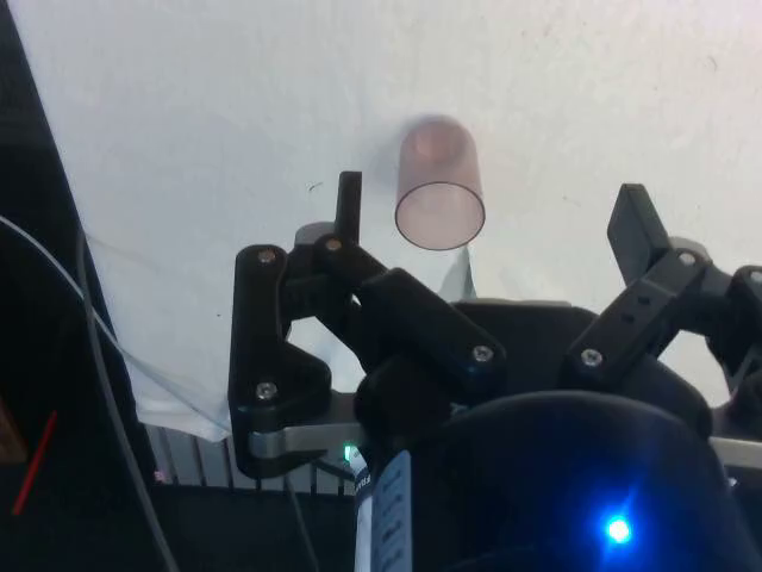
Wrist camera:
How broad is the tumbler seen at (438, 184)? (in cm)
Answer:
Just about 6.2 cm.
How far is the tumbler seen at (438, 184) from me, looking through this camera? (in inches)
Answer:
Approximately 21.1 in.
